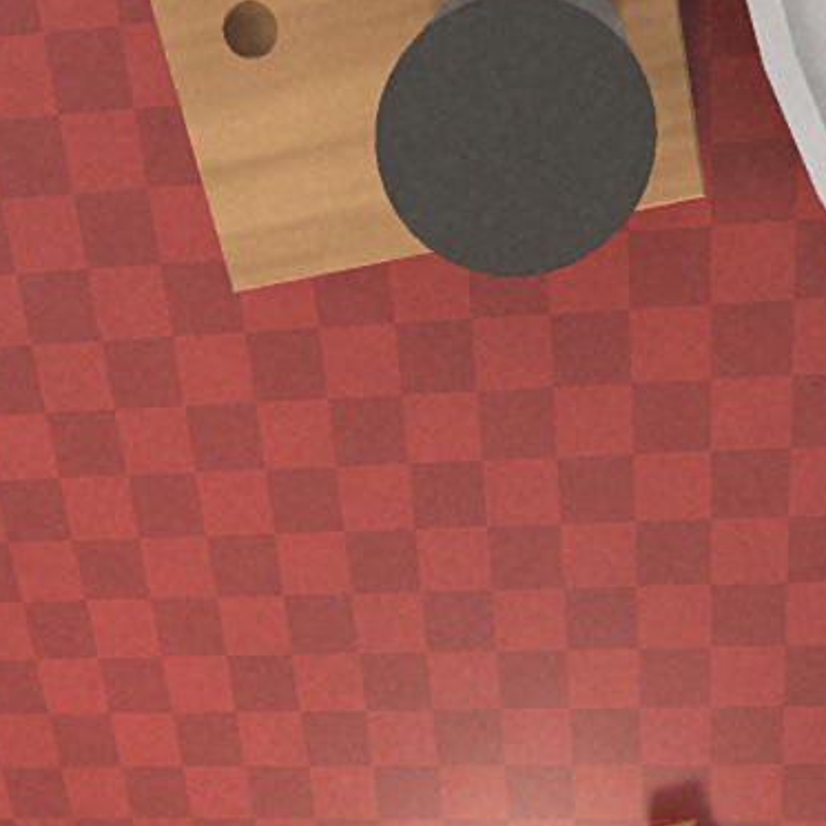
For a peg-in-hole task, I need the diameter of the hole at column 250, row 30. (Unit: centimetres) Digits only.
0.8

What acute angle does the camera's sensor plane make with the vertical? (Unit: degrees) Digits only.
67

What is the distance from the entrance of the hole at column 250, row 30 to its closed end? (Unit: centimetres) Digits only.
0.3

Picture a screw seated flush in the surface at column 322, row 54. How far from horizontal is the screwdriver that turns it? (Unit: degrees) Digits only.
90

